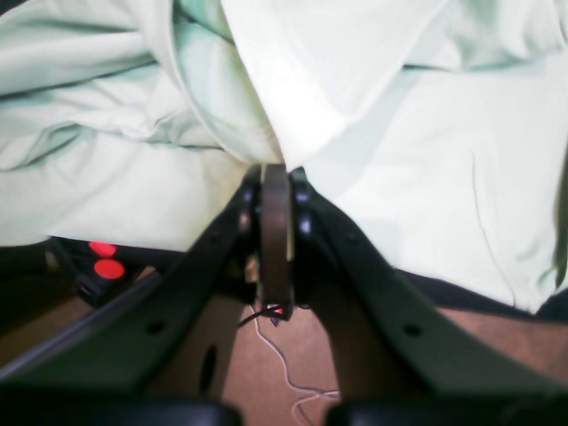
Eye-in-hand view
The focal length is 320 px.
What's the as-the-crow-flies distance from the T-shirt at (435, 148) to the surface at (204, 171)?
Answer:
155mm.
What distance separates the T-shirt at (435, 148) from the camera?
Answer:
189mm.
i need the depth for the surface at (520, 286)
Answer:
206mm.
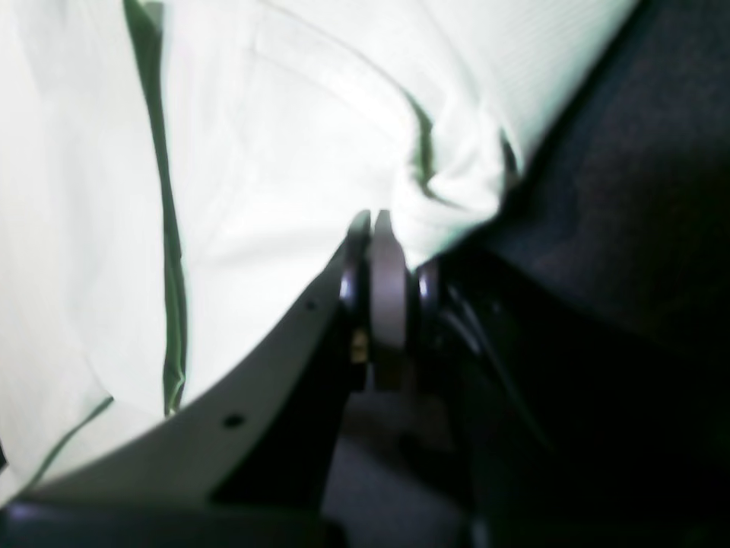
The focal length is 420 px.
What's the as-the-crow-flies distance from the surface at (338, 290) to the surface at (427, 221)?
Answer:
25mm.
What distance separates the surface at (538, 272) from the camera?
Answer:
91mm.
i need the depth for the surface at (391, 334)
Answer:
94mm.
